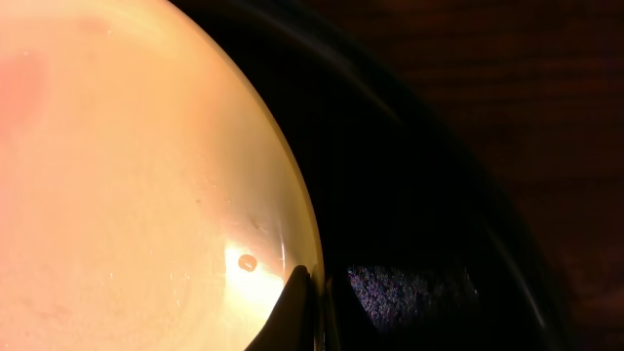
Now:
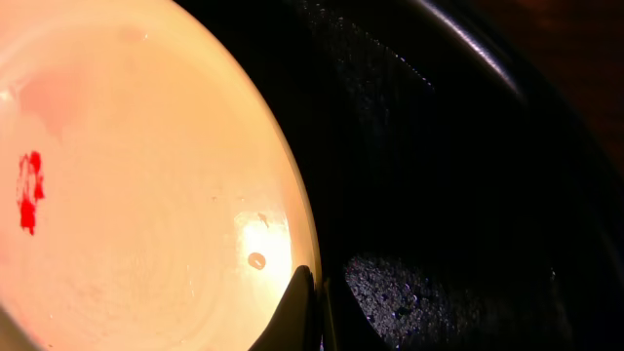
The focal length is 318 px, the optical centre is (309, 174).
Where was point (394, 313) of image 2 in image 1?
hidden
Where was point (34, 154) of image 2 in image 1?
out of view
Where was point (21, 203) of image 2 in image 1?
out of view
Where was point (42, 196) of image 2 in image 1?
out of view
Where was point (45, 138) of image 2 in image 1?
out of view
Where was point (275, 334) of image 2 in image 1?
on the gripper
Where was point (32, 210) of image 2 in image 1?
out of view
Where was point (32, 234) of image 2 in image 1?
out of view
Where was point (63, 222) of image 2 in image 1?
out of view
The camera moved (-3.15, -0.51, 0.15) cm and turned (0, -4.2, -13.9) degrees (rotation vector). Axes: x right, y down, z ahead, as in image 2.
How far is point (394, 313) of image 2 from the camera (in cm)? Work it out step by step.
In image 1: hidden, so can't triangulate
Estimated depth ≈ 10.6 cm
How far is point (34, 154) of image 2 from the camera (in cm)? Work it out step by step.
In image 1: out of view, so can't triangulate
Estimated depth ≈ 12.4 cm
